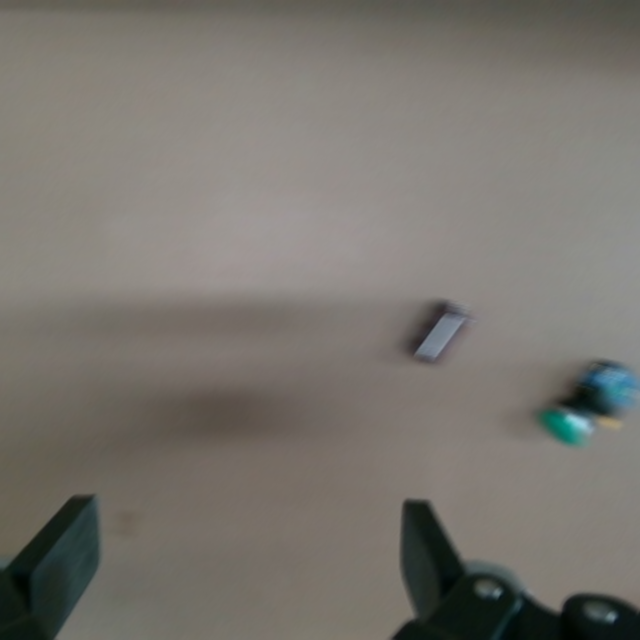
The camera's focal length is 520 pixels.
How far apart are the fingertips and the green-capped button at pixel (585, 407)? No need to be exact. 388 millimeters
